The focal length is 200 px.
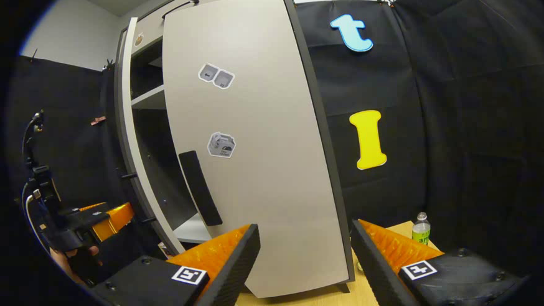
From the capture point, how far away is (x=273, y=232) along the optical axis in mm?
397

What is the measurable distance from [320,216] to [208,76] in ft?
1.26

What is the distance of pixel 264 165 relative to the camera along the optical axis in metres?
0.37

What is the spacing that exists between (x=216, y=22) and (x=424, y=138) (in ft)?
3.59

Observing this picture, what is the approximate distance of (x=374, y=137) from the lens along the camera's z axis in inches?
35.06

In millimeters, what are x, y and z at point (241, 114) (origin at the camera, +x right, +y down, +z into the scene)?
(-58, -80, 357)

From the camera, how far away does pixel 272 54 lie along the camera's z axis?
328 millimetres

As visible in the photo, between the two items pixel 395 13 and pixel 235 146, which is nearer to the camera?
pixel 235 146

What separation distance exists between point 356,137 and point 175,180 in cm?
81.6

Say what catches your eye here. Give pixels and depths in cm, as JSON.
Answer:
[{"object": "tall pale shoe cabinet", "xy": [248, 144], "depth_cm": 36.6}, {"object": "small green bottle", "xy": [421, 229], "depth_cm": 47.0}]

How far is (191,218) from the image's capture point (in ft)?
2.11

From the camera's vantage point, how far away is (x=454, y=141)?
0.63 metres

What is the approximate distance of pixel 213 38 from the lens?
33.9cm

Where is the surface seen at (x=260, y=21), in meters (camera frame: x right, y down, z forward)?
(-0.034, -0.295, 0.319)

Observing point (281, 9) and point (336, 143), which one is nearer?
point (281, 9)

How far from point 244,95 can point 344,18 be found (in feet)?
3.06

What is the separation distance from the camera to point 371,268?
84mm

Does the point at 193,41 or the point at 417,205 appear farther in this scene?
the point at 417,205
